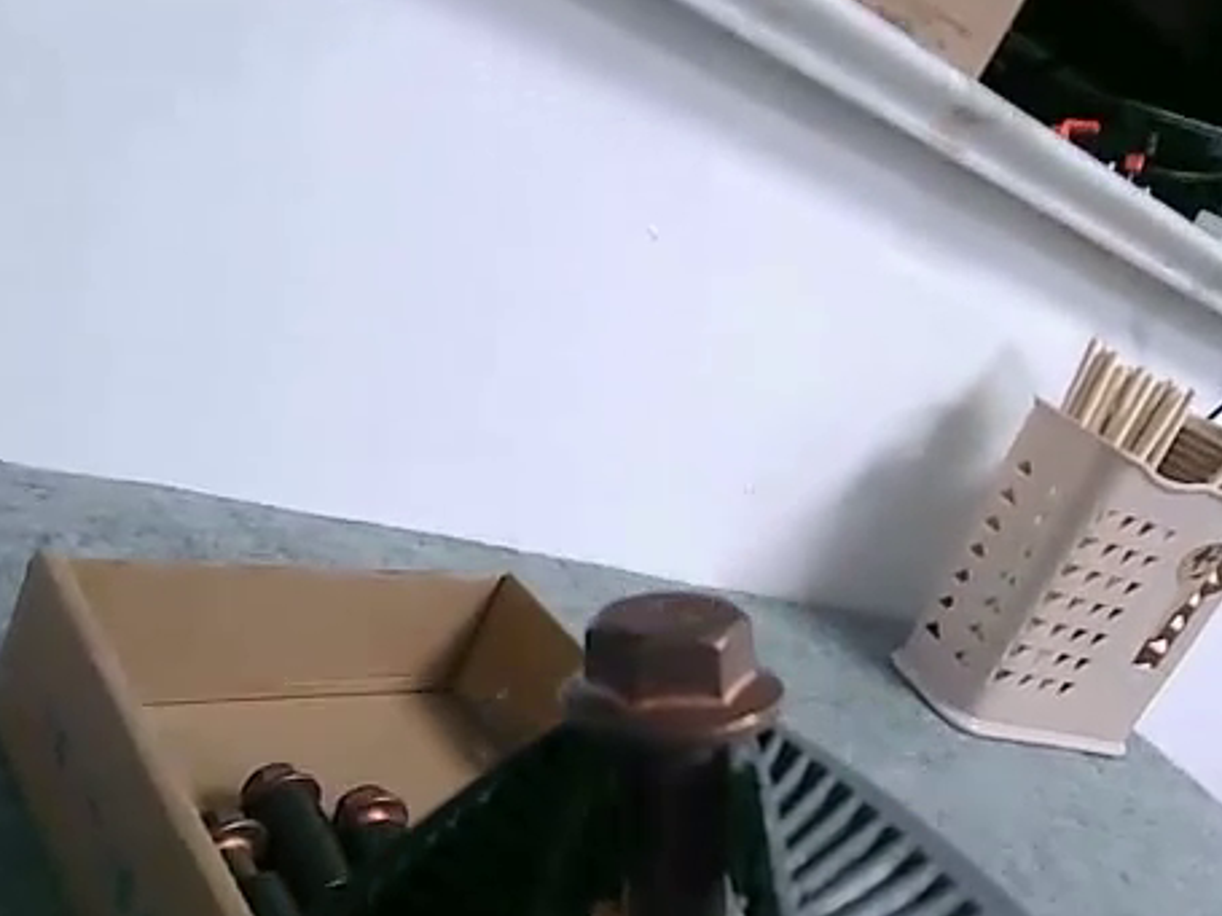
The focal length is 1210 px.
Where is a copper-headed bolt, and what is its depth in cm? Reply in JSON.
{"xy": [369, 823], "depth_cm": 31.7}
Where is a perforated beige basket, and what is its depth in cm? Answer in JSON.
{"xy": [1097, 562], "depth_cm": 61.1}
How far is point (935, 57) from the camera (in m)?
0.51
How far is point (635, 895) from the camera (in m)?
0.12
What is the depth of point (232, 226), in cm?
43.2
